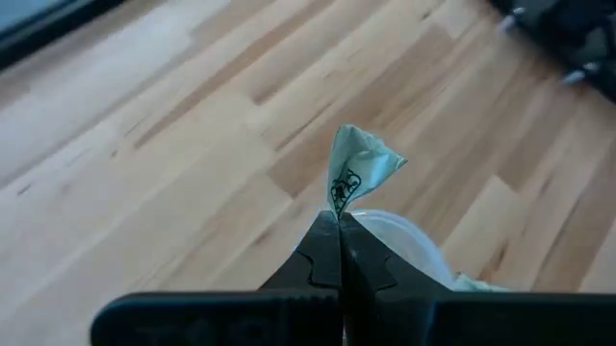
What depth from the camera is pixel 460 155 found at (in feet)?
1.105

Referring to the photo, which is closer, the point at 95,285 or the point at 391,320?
the point at 391,320

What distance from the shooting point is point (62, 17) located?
1.002ft

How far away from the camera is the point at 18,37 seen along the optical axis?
0.956ft

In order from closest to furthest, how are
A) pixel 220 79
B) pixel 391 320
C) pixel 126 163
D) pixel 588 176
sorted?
pixel 391 320 → pixel 126 163 → pixel 220 79 → pixel 588 176

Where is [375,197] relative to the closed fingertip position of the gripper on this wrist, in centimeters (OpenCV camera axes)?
(5.5, 0.2, 19.8)

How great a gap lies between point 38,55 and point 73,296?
236mm

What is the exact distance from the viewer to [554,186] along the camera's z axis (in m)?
0.343

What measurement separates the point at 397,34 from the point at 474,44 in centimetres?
10.4

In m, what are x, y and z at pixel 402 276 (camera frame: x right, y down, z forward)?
(0.019, 0.021, 0.065)

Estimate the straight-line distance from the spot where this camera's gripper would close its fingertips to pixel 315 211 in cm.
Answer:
18.7

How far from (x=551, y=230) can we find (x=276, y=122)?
31.0cm

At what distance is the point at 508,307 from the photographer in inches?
1.38

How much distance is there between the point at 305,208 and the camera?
0.969 ft

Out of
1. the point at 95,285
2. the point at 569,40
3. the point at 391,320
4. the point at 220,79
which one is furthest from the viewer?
the point at 569,40

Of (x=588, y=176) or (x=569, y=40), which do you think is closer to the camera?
(x=588, y=176)

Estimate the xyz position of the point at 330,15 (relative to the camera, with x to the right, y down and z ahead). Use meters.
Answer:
(0.025, -0.192, 0.371)

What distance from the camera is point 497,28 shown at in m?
0.405

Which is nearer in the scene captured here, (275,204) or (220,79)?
(275,204)

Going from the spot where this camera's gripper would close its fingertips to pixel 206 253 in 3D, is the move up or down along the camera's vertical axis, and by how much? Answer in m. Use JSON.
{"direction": "down", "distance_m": 0.048}

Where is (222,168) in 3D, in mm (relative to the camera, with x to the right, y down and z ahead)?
(-83, -7, 296)

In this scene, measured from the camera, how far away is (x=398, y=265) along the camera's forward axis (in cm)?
6.9

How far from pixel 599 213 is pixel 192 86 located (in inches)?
18.12

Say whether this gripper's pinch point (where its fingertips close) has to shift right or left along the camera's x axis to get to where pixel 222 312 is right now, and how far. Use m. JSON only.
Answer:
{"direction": "left", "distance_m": 0.020}

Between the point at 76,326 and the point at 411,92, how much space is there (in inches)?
15.08

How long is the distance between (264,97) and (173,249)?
0.171 m

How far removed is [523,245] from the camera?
315 mm
